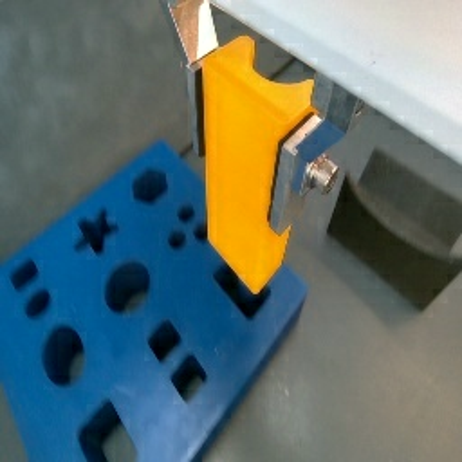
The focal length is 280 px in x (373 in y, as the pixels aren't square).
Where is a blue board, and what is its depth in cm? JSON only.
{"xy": [141, 264], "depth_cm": 27.7}
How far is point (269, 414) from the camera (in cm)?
25.9
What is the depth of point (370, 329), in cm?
29.3
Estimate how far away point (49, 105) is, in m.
0.323
